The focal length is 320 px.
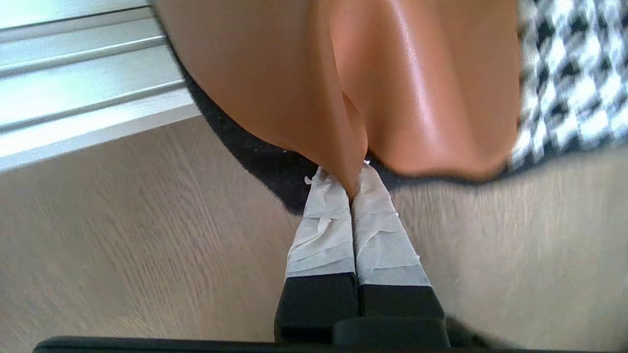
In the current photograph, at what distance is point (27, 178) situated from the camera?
0.336 meters

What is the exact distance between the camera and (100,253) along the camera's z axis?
0.383m

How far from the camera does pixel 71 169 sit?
0.351 meters

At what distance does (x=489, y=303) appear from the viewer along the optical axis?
74.3cm

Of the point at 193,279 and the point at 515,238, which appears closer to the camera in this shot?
the point at 193,279

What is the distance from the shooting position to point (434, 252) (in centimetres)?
61.6

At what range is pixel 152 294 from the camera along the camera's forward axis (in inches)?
16.54

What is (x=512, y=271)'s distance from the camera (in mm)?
738

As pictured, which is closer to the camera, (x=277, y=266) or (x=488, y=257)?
(x=277, y=266)

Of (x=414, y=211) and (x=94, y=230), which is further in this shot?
(x=414, y=211)

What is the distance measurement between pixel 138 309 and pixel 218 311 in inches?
4.21

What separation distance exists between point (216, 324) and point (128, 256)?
0.166 metres

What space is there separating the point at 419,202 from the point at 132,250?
44.8 cm

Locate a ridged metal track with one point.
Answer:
(82, 92)

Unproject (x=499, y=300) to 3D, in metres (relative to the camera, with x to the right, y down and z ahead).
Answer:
(0.443, 0.296, 0.754)

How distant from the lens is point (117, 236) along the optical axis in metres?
0.386

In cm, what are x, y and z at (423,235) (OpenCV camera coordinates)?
(20.3, 10.9, 59.1)

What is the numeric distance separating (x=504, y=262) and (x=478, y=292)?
9.1 cm
